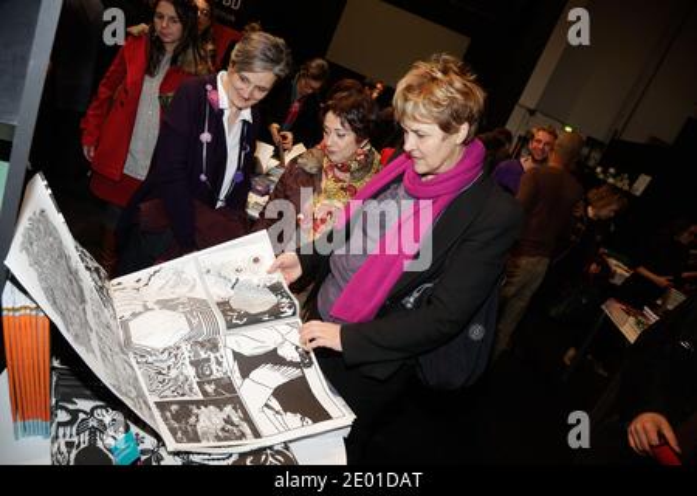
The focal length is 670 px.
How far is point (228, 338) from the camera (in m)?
1.388
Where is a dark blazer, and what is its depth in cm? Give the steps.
Pixel: (453, 289)
Edge pixels: (350, 366), (516, 202)
Size in the image = √((516 - 350)² + (366 - 202)²) = 233 px
Physical size ≈ 51.6 cm
Distance from the camera = focal length · physical size / size in the image = 670 · 51.6 / 233 = 148.4 cm
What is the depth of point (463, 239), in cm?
148.9
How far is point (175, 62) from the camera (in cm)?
258.7
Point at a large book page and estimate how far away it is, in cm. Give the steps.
Pixel: (183, 337)
Edge pixels: (13, 241), (344, 427)
Size in the image = √((344 - 13)² + (427 - 241)²) = 380 px
Physical size ≈ 74.3 cm
Distance from the camera = focal length · physical size / size in the image = 670 · 74.3 / 380 = 131.0 cm
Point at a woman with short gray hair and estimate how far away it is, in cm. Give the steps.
Pixel: (203, 158)
Edge pixels: (132, 270), (268, 34)
Size in the image = √((268 - 132)² + (270 - 34)²) = 272 px
Physical size ≈ 81.4 cm
Distance from the camera = focal length · physical size / size in the image = 670 · 81.4 / 272 = 200.5 cm
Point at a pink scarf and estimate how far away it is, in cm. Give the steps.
Pixel: (384, 253)
Edge pixels: (339, 318), (474, 140)
Size in the image = √((474 - 339)² + (318 - 140)²) = 223 px
Physical size ≈ 53.7 cm
Distance from the camera = focal length · physical size / size in the image = 670 · 53.7 / 223 = 161.3 cm
